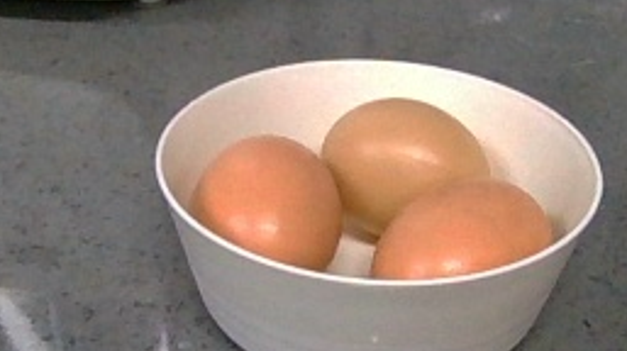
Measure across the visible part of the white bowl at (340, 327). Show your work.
Physical span ≈ 10.5 cm
Opposite edges: (176, 226), (584, 226)
Apparent span = 584 - 176 = 408 px
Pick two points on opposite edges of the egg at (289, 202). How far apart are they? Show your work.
Physical span ≈ 4.1 cm
Opposite edges: (205, 169), (343, 224)
Apparent span = √((343 - 205)² + (224 - 169)²) = 149 px
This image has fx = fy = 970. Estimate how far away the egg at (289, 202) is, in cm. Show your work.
Depth = focal length × physical span / apparent span = 970 × 4.1 / 149 = 26.7 cm
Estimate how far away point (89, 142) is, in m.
0.36
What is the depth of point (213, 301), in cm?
25.0
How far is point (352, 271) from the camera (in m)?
0.29
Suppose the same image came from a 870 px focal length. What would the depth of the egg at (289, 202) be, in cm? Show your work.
Depth = focal length × physical span / apparent span = 870 × 4.1 / 149 = 23.9 cm
